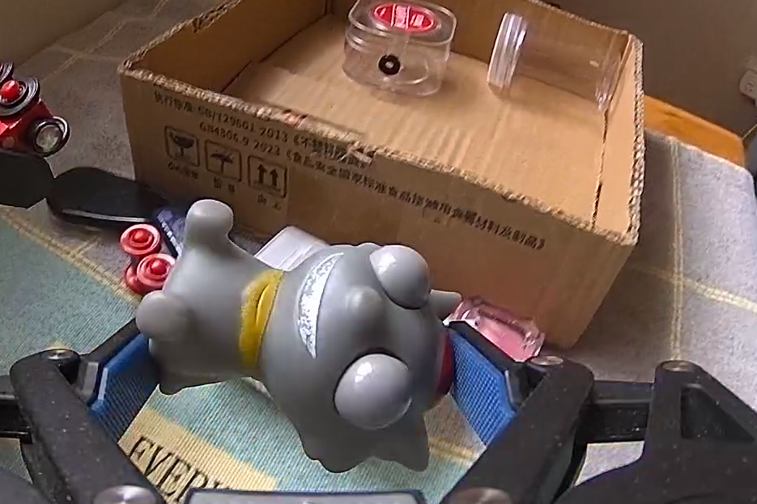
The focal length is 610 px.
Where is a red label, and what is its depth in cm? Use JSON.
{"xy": [412, 19], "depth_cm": 40.2}
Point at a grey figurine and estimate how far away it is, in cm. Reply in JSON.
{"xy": [345, 340], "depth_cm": 11.0}
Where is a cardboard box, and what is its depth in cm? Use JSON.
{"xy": [457, 190], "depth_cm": 23.8}
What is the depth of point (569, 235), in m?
0.224
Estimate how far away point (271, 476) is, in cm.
21.7
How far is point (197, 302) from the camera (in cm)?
11.9
